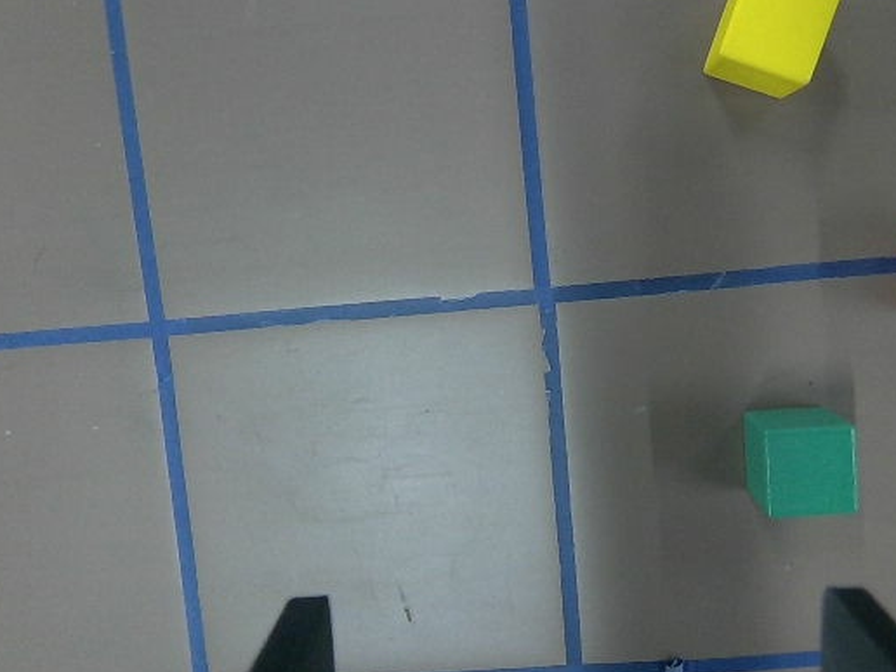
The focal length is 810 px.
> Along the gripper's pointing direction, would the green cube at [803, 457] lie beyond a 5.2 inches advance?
yes
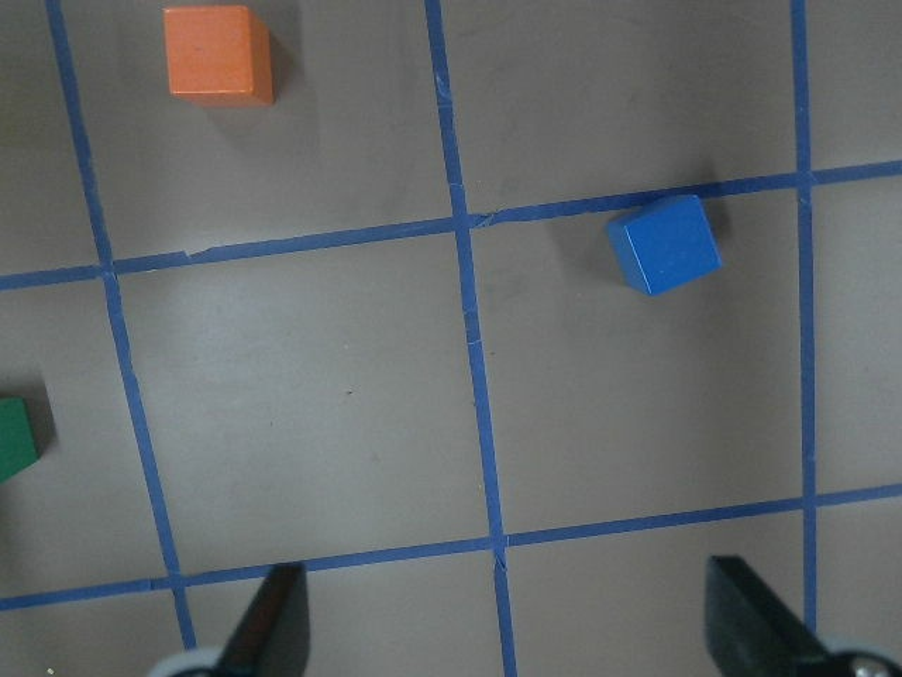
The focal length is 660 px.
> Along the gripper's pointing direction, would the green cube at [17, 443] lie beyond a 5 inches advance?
yes
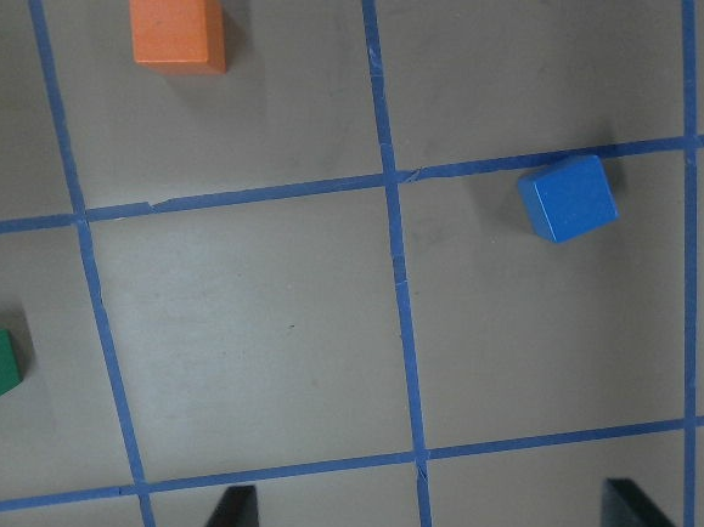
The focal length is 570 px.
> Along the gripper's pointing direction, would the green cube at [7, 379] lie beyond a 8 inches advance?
yes
